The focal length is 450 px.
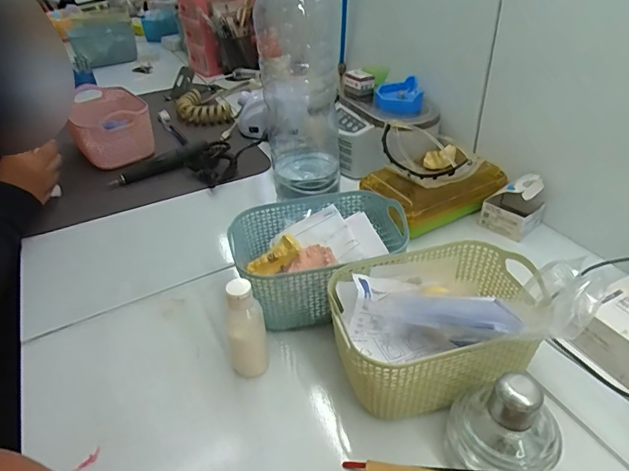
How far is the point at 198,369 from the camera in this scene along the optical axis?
1.423 feet

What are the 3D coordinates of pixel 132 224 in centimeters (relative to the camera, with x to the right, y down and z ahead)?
(-25.5, -1.6, 63.4)

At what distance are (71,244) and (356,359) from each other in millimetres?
457

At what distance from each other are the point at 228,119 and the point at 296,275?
0.578 metres

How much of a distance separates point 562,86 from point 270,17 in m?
0.490

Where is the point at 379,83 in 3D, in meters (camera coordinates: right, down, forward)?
(0.100, -0.233, 0.691)

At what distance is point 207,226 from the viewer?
25.37 inches

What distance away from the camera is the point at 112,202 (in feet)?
2.155

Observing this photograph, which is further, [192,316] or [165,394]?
[192,316]

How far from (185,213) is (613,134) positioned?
711mm

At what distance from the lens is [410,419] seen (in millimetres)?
371

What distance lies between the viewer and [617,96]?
73.4 cm

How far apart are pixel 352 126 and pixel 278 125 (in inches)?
4.76

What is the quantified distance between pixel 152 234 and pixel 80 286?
4.47 inches

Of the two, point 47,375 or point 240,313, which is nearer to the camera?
point 240,313

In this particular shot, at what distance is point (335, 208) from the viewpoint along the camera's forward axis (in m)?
0.493

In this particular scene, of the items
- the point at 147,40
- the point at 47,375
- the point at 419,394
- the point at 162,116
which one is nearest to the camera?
the point at 419,394

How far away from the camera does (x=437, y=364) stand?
0.328 metres

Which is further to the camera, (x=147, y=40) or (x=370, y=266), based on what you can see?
(x=147, y=40)

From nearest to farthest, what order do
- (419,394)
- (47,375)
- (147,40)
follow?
(419,394) → (47,375) → (147,40)

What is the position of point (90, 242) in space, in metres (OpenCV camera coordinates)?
(-0.304, 0.009, 0.614)

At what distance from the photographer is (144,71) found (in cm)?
125.0

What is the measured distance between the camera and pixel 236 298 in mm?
364
